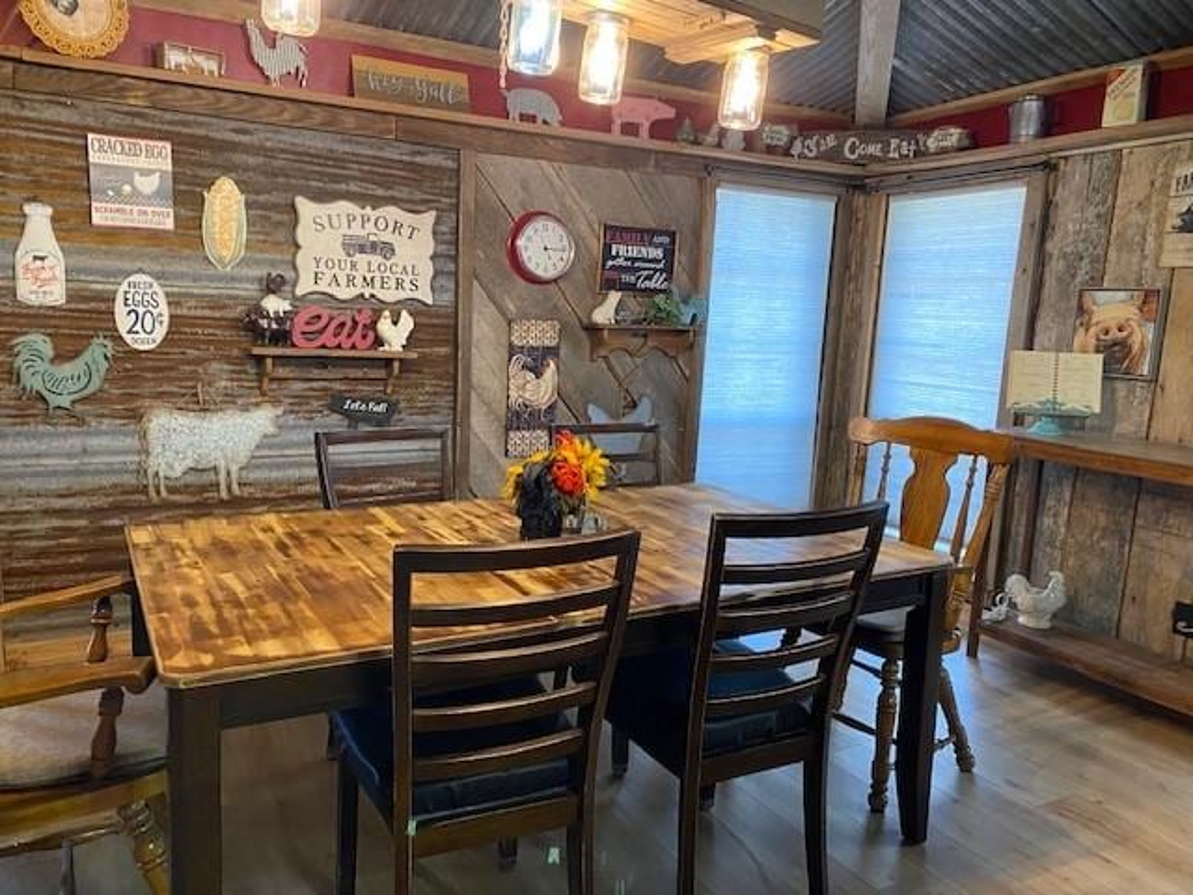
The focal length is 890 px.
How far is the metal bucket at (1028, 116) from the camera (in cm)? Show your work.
Opposite edges: (1027, 94), (1027, 142)
Actual size ≈ 20.0 cm
Size in the image = 142 − 94 = 48 px
Distance from the camera = focal length × actual size / size in the image = 890 × 20.0 / 48 = 370.8 cm
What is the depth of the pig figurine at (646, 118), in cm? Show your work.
Opposite edges: (611, 109), (675, 117)
Actual size ≈ 29.5 cm
Size in the image = √((675 − 611)² + (117 − 109)²) = 64 px
Distance from the camera = focal length × actual size / size in the image = 890 × 29.5 / 64 = 410.2 cm
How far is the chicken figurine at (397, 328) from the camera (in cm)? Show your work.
Opposite edges: (401, 309), (401, 351)
Actual size ≈ 16.5 cm
Size in the image = 351 − 309 = 42 px
Distance from the camera = focal length × actual size / size in the image = 890 × 16.5 / 42 = 349.6 cm
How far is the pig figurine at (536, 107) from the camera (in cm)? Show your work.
Opposite edges: (505, 105), (562, 113)
Actual size ≈ 24.2 cm
Size in the image = √((562 − 505)² + (113 − 105)²) = 58 px
Distance from the camera = focal length × actual size / size in the image = 890 × 24.2 / 58 = 371.3 cm
